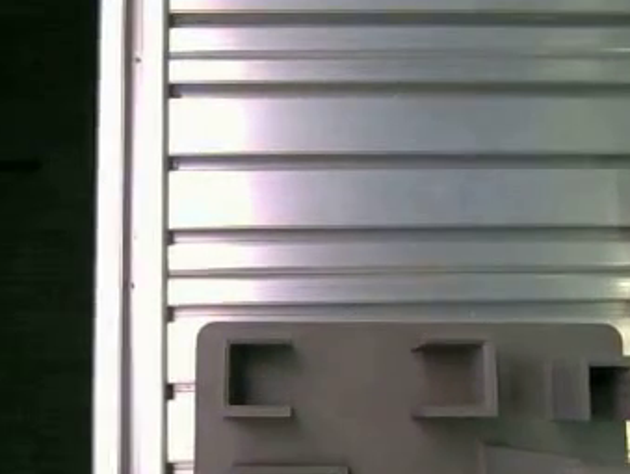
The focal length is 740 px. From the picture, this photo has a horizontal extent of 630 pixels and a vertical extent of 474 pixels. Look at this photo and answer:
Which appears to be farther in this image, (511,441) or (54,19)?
(54,19)

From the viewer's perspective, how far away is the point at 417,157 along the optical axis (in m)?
0.401

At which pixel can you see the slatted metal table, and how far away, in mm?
(446, 112), 407 mm

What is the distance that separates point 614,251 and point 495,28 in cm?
13.7

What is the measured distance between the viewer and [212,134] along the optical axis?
398mm

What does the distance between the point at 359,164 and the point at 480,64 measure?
8.7cm

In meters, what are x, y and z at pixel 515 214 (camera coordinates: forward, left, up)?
(0.396, -0.106, 0.011)

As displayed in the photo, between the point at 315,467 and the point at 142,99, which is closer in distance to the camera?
the point at 315,467

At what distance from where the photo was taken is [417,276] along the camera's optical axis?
0.387 metres

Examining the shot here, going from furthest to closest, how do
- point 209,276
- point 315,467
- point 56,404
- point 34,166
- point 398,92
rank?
point 34,166 → point 56,404 → point 398,92 → point 209,276 → point 315,467

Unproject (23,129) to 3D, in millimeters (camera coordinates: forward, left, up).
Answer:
(1246, 488, 179)

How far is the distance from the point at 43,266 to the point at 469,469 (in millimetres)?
992

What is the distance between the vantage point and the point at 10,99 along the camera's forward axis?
1257 millimetres

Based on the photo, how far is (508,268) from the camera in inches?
15.36

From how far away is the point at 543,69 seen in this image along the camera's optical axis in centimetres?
41.5

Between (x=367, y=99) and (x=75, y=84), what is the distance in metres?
0.980

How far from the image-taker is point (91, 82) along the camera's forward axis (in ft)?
4.164

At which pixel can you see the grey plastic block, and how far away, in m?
[446, 430], 0.361 m

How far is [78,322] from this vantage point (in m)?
1.183
